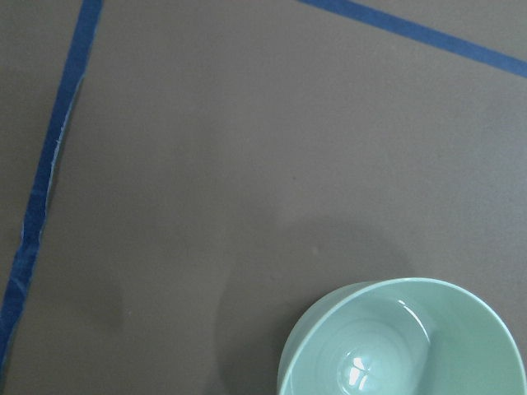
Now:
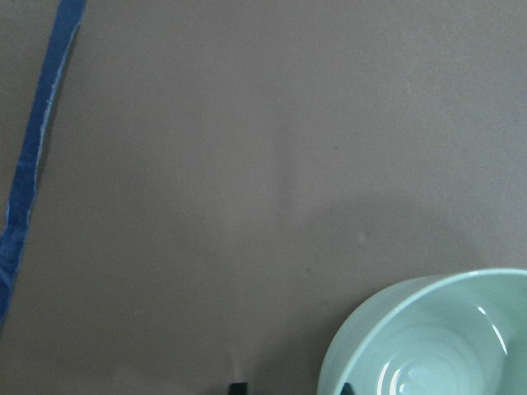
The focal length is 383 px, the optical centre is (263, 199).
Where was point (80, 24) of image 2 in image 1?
[84, 76]
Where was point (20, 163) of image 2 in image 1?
[33, 191]
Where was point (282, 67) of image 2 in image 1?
[250, 112]
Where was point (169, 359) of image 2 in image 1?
[157, 351]
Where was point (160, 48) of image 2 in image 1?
[151, 96]
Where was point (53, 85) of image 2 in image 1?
[61, 127]
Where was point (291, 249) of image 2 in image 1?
[257, 261]
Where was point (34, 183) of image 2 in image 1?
[45, 207]
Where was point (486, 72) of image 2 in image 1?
[415, 116]
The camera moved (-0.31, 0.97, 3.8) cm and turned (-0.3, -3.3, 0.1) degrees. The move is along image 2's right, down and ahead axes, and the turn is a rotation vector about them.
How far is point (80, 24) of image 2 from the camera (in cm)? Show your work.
In image 1: (84, 76)
Lens distortion: small
Corrected for the turn = (84, 76) rotated by (0.3, 3.3, -0.1) degrees = (110, 77)
Parallax in y = 77 - 24 = 53 px
Pixels from centre = 77 - 199 = -122 px
Depth = (focal length * move down - pixels from centre * move ahead) / parallax = (383 * 0.97 - (-122) * 3.8) / 53 = (371.51 - (-463.6)) / 53 = 835.11 / 53 = 15.8 cm
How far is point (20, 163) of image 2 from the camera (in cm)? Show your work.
In image 1: (33, 191)
Lens distortion: small
Corrected for the turn = (33, 191) rotated by (0.3, 3.3, -0.1) degrees = (62, 190)
Parallax in x = 62 - 20 = 42 px
Pixels from centre = 62 - 263 = -201 px
Depth = (focal length * move right - pixels from centre * move ahead) / parallax = (383 * (-0.31) - (-201) * 3.8) / 42 = (-118.73 - (-763.8)) / 42 = 645.07 / 42 = 15.4 cm
